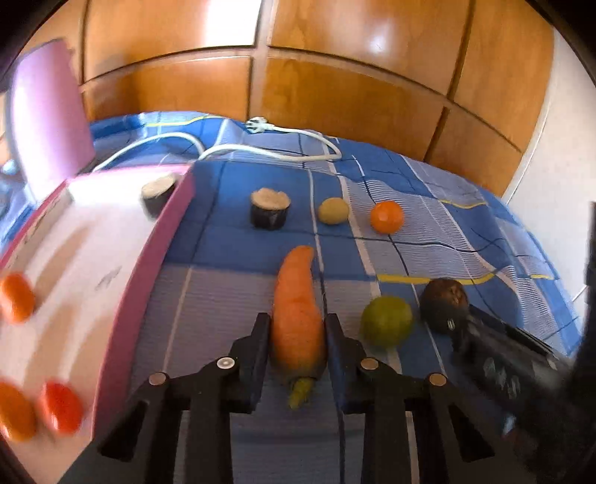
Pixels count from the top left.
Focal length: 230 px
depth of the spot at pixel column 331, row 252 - 7 inches.
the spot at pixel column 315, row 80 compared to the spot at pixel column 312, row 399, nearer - The spot at pixel column 312, row 399.
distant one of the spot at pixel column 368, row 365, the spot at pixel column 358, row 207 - The spot at pixel column 358, row 207.
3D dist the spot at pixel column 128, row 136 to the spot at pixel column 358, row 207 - 17 inches.
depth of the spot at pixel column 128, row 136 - 12 inches.
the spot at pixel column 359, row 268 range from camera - 7 inches.
